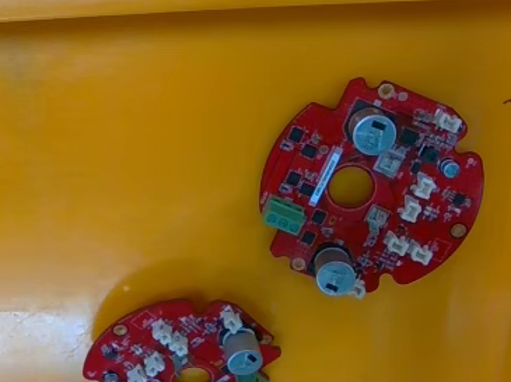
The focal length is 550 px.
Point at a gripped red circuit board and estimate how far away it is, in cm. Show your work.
Location: (423, 199)
Endpoints: (276, 145), (468, 231)
Size in the image = √((468 - 276)² + (231 - 145)²) = 210 px
Physical size ≈ 9.0 cm
Depth = focal length · physical size / size in the image = 550 · 9.0 / 210 = 23.6 cm
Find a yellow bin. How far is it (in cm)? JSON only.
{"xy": [80, 63], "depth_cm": 21.8}
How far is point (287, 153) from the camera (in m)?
0.231
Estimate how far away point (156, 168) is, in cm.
23.6
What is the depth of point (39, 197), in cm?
24.0
